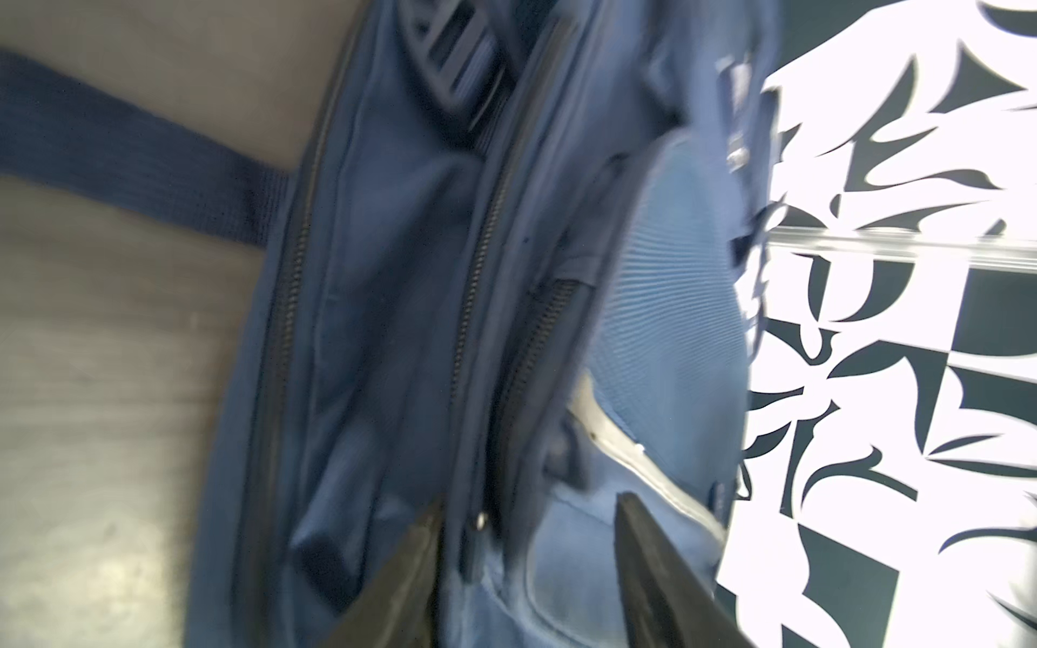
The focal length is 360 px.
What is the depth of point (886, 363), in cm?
61.7
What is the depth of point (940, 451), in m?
0.560
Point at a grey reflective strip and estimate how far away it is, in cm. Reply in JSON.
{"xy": [898, 248], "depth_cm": 62.3}
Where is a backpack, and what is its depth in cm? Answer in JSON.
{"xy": [459, 437], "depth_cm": 8.4}
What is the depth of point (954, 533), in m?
0.537
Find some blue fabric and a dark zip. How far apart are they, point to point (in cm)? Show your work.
Blue fabric: at (99, 167), depth ≈ 8.8 cm
Dark zip: at (531, 109), depth ≈ 9.0 cm
Offset across the image ≈ 10.6 cm
Depth offset = 9.0 − 8.8 = 0.2 cm
Straight-line distance = √(offset across the image² + depth offset²) = √(10.6² + 0.2²) = 10.6 cm
